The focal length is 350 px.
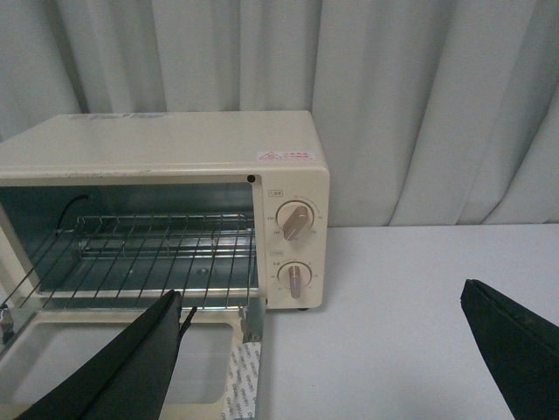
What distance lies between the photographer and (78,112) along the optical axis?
470 mm

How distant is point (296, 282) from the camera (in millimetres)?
370

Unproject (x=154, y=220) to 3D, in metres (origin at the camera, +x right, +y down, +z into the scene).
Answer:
(-0.182, 0.010, 0.503)

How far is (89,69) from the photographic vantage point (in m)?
0.454

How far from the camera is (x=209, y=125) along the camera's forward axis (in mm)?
414

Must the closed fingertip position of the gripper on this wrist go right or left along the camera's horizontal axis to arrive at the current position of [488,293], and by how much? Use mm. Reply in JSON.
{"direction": "right", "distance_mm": 45}

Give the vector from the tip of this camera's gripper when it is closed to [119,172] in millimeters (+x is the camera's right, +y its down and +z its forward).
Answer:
(-149, -59, 205)

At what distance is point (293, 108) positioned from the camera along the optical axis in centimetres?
47.6

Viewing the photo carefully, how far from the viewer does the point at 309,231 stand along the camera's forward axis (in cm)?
34.3

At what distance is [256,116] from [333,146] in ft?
0.394

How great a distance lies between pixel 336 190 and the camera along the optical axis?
538 millimetres

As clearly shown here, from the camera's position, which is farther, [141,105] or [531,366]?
[141,105]

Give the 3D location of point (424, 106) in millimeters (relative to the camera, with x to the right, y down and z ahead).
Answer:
(200, -149, 477)

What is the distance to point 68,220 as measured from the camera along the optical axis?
438 mm

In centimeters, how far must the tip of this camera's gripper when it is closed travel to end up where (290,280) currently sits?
27.5

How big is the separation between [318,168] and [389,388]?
8.94 inches

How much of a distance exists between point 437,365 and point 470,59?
35.6 cm

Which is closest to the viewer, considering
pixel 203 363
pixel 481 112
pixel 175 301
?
pixel 175 301

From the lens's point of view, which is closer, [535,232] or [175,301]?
[175,301]

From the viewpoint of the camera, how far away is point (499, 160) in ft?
1.672

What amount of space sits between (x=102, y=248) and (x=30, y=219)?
0.106 m

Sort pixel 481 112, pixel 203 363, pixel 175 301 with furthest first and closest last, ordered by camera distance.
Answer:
pixel 481 112 > pixel 203 363 > pixel 175 301

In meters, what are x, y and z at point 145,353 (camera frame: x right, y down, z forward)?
(-0.031, 0.032, 0.079)

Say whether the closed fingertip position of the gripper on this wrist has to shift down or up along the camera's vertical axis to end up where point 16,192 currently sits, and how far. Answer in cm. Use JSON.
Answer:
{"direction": "up", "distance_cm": 4.5}

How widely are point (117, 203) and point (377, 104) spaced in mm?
393

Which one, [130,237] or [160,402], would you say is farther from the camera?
[130,237]

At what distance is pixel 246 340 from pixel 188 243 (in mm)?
170
